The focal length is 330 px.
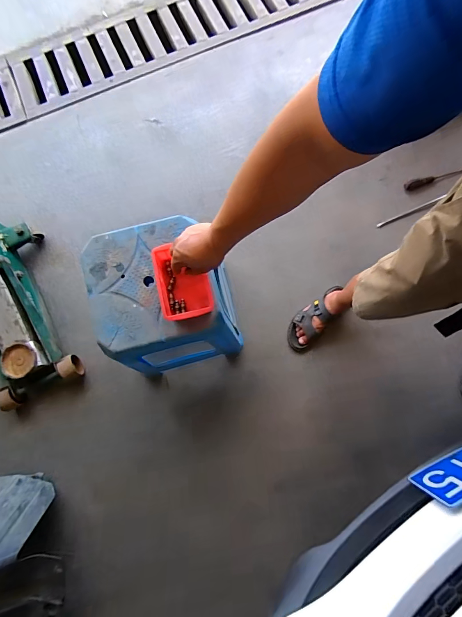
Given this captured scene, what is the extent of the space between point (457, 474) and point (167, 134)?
4.547ft

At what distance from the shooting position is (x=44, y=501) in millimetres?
1012

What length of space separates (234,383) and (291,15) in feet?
5.262

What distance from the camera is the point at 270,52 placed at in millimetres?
1395

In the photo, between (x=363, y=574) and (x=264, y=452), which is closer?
(x=363, y=574)

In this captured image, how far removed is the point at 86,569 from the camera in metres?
1.006

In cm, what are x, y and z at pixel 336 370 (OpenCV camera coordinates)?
(37.3, 22.0, 116.3)

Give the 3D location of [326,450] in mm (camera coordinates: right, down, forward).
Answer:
(323, 478, 1106)

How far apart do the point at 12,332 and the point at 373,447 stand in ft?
4.124

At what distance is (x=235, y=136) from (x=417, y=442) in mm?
1295

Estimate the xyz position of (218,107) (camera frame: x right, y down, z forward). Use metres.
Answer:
(-0.049, -0.811, 1.323)

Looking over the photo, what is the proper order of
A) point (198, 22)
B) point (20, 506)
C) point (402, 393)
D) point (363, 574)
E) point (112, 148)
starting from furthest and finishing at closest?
1. point (198, 22)
2. point (112, 148)
3. point (402, 393)
4. point (20, 506)
5. point (363, 574)

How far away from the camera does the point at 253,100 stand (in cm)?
133.1

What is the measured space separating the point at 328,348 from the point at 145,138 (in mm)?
1071

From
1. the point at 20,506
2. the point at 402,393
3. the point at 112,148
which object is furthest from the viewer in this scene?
the point at 112,148

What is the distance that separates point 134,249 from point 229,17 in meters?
1.433

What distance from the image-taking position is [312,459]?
1096 mm

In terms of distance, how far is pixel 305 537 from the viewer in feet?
3.210

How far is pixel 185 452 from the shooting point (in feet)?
3.672

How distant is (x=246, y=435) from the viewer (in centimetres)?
113.7

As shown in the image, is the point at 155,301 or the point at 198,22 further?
the point at 198,22

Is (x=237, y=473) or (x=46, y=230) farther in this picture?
(x=46, y=230)

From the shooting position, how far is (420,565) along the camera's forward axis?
51.5 cm
